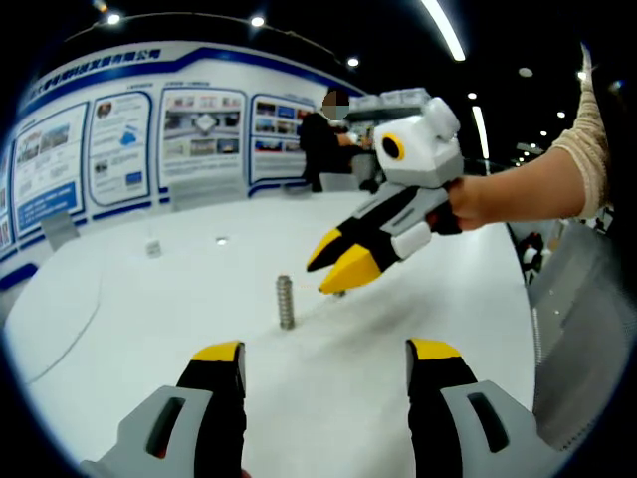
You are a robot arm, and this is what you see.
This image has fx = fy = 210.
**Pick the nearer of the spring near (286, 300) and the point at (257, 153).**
the spring near (286, 300)

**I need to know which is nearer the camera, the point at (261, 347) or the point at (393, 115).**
the point at (261, 347)

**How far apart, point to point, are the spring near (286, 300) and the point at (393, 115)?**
approximately 9.3 ft

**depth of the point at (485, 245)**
approximately 1.6 ft

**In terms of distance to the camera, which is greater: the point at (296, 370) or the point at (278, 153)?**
the point at (278, 153)

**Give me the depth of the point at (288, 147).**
approximately 7.8 ft

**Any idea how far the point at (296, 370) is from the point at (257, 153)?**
approximately 7.9 ft

